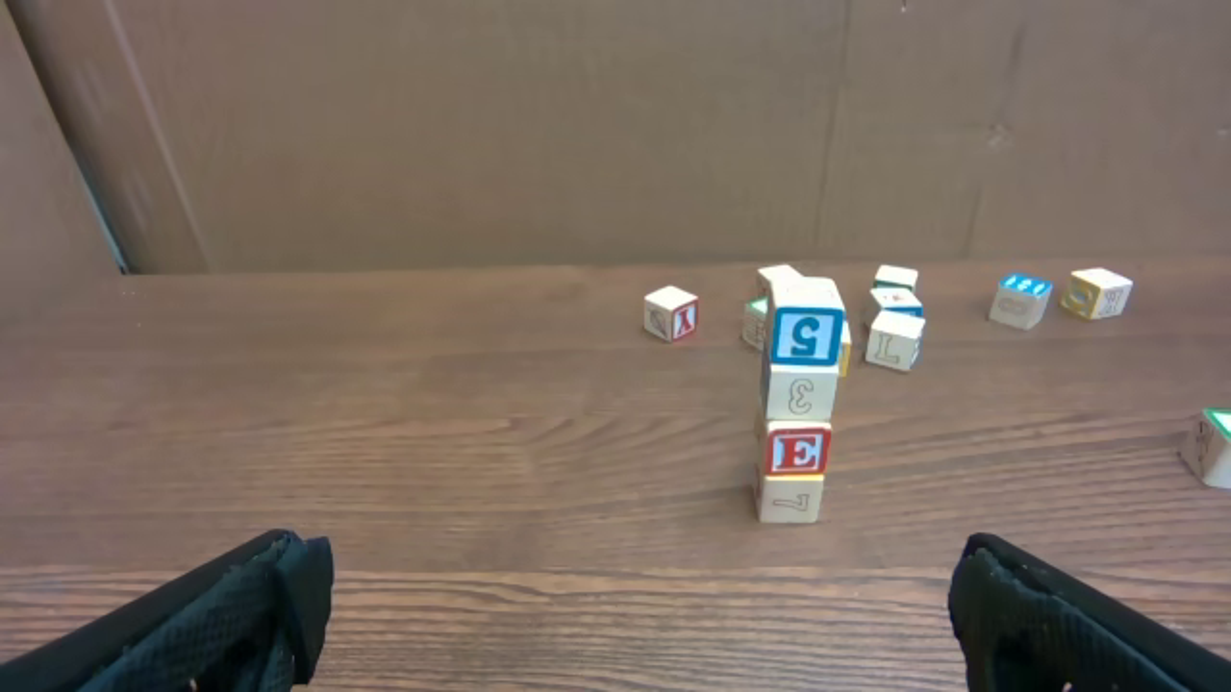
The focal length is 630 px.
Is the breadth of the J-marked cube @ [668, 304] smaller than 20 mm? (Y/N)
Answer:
N
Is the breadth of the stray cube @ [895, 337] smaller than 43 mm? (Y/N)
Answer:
Y
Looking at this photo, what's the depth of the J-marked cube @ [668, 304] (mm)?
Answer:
472 mm
